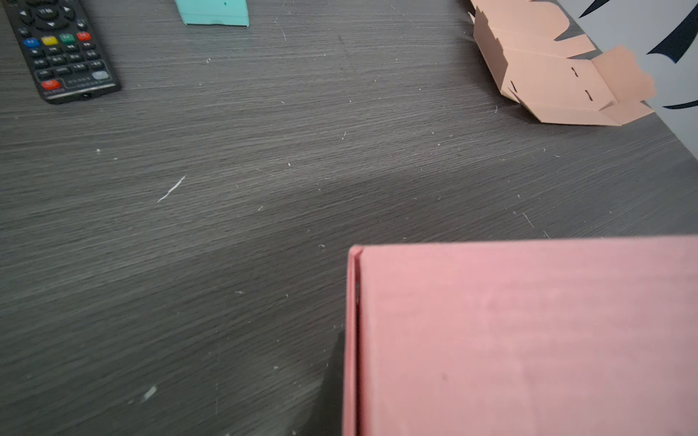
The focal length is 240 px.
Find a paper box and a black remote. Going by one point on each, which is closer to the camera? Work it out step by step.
Paper box: at (570, 91), depth: about 35.5 cm
Black remote: at (69, 64), depth: about 17.8 cm
Compare the depths: 17.8 < 35.5
Answer: black remote
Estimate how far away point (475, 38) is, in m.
0.33
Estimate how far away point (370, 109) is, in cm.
24.9
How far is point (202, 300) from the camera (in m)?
0.15
